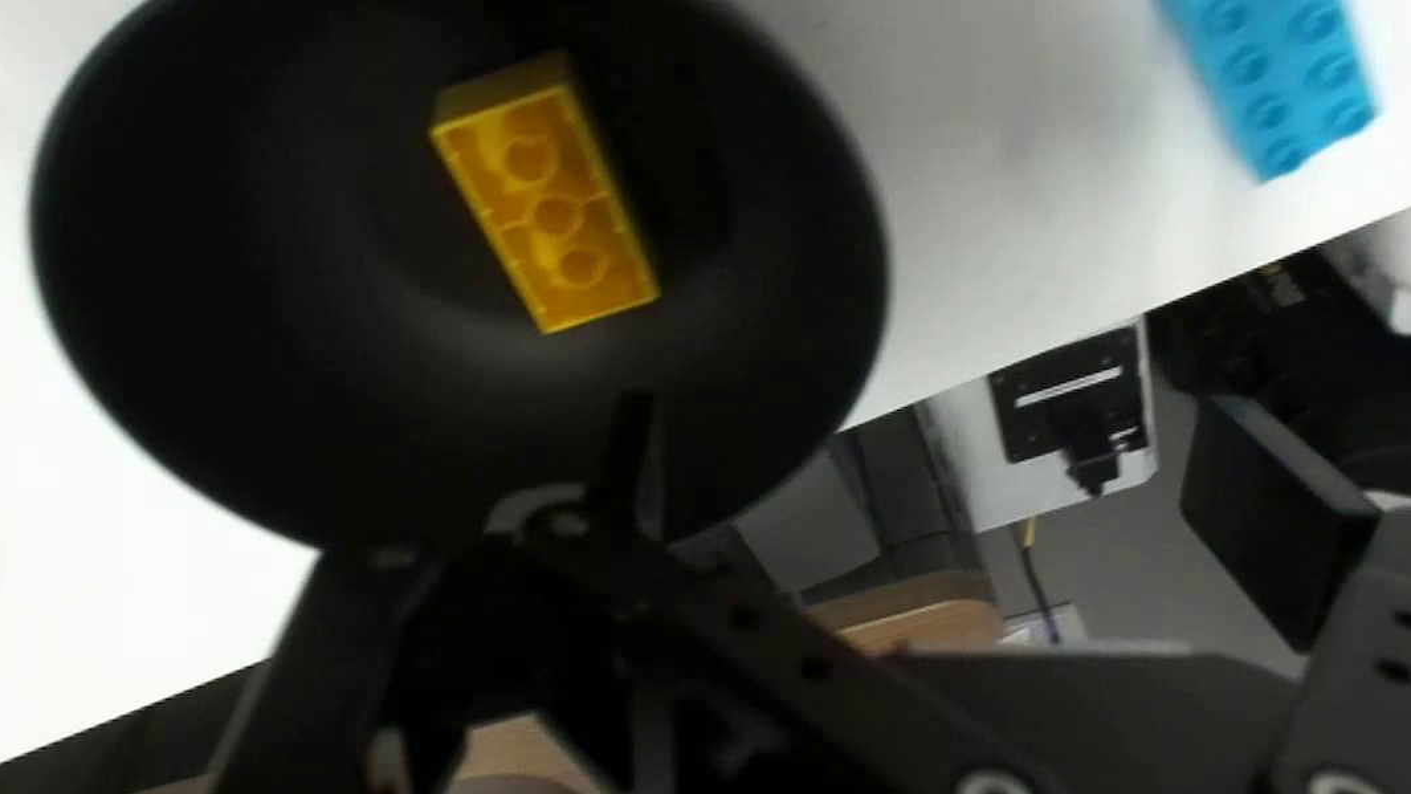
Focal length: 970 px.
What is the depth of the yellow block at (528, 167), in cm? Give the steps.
Physical size ~ 6.0 cm
Edges: (489, 74), (593, 321)
Size in the image = sqrt((593 - 489)**2 + (321 - 74)**2) = 268 px
Depth = focal length * physical size / size in the image = 970 * 6.0 / 268 = 21.7 cm
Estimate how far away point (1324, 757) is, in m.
0.072
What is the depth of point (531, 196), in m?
0.212
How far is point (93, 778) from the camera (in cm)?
79.6
